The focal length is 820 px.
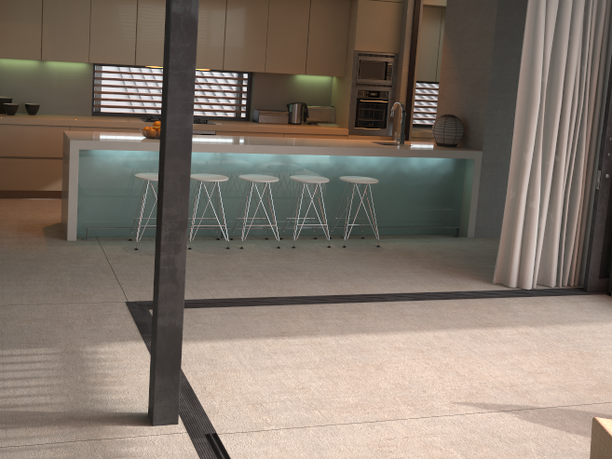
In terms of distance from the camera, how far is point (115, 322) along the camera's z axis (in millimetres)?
5184

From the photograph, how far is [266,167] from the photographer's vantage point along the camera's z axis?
789 cm

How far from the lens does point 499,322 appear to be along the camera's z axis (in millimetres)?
5904

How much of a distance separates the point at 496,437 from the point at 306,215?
12.5ft

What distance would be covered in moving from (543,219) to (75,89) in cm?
559

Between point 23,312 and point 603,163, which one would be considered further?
point 603,163

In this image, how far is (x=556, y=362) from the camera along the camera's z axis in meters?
5.19

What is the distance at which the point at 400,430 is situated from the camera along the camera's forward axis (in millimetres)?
4059

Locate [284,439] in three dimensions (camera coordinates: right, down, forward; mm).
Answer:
(-101, 965, 3857)

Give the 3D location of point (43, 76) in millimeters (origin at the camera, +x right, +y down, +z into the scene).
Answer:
(-3054, -1774, 9323)

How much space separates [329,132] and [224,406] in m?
6.29

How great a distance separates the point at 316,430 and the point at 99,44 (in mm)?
6408

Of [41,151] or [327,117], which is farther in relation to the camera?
[327,117]

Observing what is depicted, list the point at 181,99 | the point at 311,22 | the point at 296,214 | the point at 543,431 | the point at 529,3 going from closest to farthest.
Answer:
the point at 181,99
the point at 543,431
the point at 529,3
the point at 296,214
the point at 311,22

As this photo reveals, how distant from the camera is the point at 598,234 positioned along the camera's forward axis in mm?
6747

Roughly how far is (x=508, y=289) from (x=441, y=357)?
1.84 m

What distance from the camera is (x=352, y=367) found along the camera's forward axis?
4.83 meters

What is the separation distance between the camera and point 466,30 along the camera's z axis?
344 inches

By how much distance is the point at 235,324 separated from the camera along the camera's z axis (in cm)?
540

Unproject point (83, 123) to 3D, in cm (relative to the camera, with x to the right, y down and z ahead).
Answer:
(-248, -118, 899)

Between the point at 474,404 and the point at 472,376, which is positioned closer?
the point at 474,404

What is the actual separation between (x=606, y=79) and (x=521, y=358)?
2.70 metres

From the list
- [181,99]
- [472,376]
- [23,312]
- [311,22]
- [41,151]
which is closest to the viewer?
[181,99]
